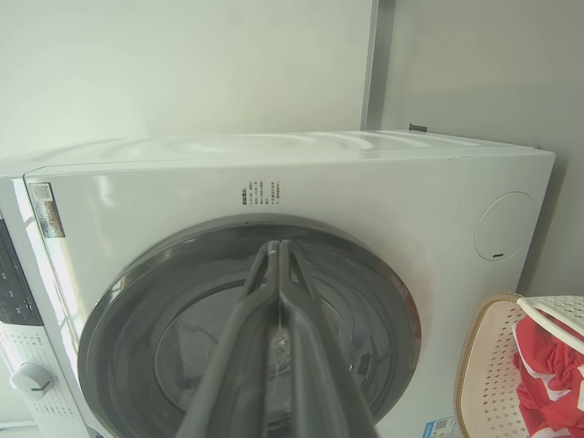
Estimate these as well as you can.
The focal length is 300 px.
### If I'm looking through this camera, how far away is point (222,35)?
Roughly 840 millimeters from the viewpoint.

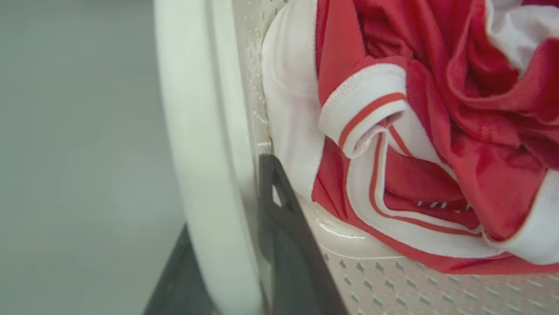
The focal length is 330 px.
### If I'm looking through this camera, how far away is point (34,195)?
Roughly 228 millimeters from the viewpoint.

